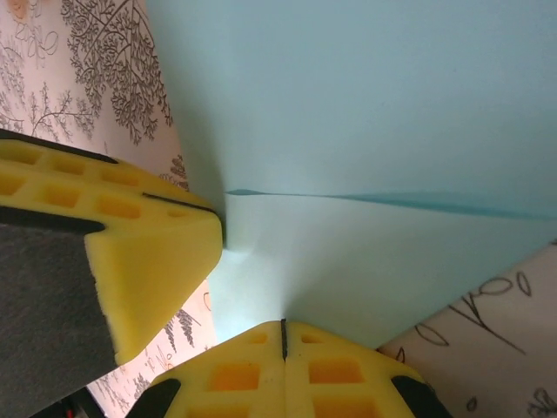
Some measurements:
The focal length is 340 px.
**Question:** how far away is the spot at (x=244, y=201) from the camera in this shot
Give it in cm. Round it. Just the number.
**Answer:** 9

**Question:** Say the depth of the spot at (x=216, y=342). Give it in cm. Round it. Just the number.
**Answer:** 12

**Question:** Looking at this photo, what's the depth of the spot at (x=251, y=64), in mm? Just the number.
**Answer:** 77

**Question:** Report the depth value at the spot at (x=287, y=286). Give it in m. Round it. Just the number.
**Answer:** 0.09

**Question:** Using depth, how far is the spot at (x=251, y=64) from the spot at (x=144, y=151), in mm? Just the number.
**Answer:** 62

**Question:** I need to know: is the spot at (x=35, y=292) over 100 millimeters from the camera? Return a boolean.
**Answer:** false

